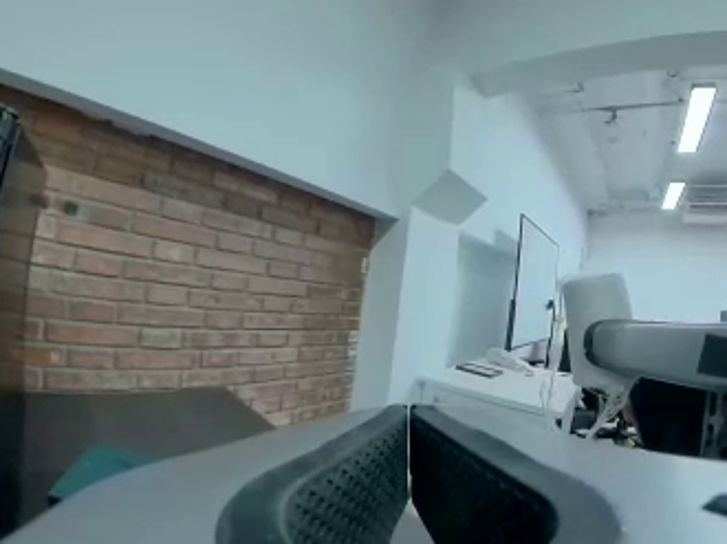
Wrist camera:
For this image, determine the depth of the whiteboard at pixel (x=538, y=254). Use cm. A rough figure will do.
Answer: around 243cm
